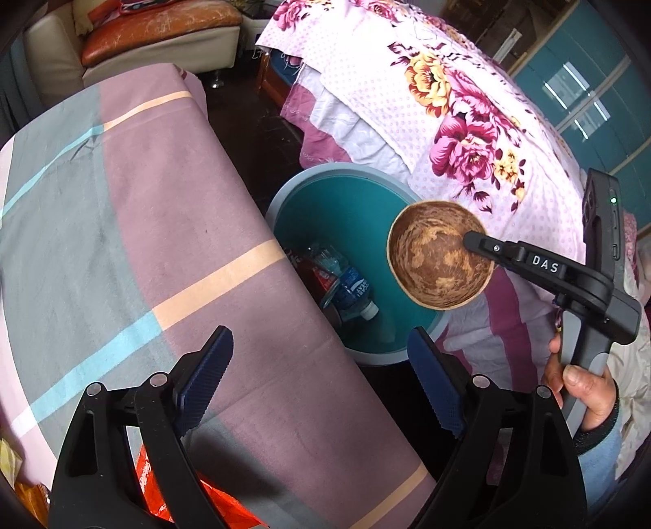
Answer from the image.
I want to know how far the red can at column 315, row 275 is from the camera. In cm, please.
~38 cm.

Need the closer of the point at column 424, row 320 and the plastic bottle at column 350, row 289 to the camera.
The point at column 424, row 320.

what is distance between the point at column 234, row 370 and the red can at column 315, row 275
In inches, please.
~10 in.

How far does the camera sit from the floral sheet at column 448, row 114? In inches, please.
~11 in.

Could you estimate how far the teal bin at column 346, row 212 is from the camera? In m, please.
~0.36 m.

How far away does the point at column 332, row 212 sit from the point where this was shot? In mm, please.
~356 mm.

